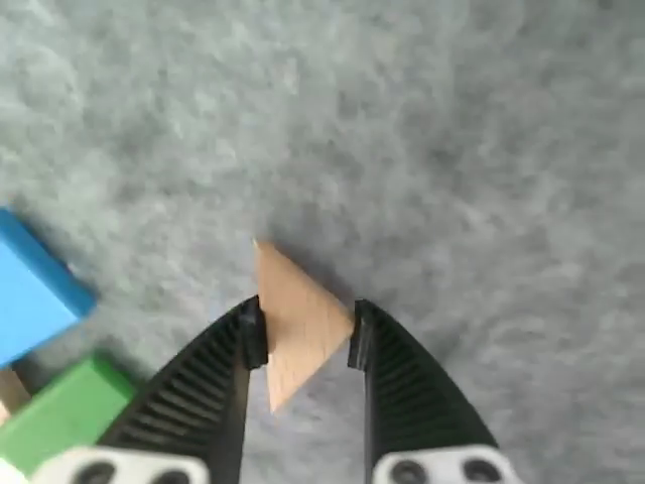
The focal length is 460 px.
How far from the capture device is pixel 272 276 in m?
0.110

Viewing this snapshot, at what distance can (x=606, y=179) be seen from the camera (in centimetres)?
10.6

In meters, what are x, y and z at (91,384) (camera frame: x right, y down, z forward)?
(-0.061, 0.040, 0.124)

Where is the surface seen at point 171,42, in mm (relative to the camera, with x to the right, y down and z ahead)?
(-32, -42, 100)

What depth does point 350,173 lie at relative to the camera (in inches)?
4.31

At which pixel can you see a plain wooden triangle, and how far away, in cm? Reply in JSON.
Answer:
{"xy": [297, 304], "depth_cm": 11.0}

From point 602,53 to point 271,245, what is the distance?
85 mm

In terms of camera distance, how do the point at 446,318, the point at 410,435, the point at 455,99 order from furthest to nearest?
1. the point at 446,318
2. the point at 455,99
3. the point at 410,435

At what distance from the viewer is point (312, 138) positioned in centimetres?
10.7

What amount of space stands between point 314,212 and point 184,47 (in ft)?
0.154

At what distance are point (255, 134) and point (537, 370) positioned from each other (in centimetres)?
9.8

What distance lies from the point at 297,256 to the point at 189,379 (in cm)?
4.1

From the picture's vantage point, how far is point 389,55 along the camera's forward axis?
99mm

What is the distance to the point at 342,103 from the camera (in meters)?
0.103

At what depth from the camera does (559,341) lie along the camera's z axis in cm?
12.2

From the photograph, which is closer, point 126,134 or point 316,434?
point 126,134

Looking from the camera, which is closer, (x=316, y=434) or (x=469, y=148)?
(x=469, y=148)

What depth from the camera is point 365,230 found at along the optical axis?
11.5 cm
